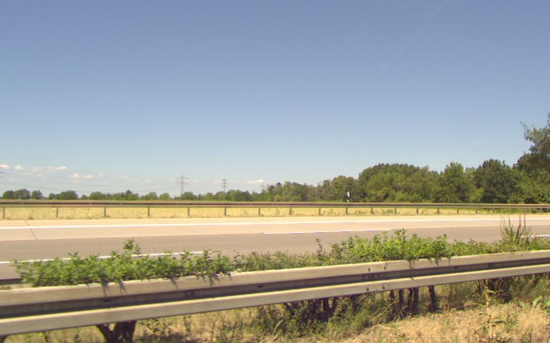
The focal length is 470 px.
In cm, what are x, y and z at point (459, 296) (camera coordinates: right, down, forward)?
(234, 153, 599)

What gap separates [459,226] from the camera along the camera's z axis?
19.3m

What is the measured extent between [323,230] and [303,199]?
9865mm

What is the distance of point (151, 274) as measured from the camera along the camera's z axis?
3.71 m

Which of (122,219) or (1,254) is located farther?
(122,219)

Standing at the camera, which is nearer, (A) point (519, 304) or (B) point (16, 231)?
(A) point (519, 304)

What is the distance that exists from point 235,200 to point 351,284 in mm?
19840

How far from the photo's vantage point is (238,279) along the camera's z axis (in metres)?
4.03

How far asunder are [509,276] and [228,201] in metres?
18.6

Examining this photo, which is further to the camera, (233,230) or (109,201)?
(109,201)

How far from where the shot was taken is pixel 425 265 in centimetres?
537

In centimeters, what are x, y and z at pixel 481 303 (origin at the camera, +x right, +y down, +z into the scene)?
(255, 158, 584)

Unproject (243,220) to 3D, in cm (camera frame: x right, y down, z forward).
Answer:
(-134, 200, 1993)

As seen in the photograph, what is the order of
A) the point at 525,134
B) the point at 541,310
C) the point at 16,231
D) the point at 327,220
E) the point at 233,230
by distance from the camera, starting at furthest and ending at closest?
the point at 525,134
the point at 327,220
the point at 233,230
the point at 16,231
the point at 541,310

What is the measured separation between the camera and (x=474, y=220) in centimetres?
2295

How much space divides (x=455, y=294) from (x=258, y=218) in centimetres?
1546

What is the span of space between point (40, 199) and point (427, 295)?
58.6 ft

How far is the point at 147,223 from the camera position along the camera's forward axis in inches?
673

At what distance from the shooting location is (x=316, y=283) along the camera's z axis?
452 cm

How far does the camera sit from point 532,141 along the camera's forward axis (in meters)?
46.8

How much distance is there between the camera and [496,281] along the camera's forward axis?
6.33 m

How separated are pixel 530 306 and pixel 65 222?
50.1 ft

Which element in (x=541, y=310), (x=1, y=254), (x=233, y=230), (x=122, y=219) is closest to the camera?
(x=541, y=310)
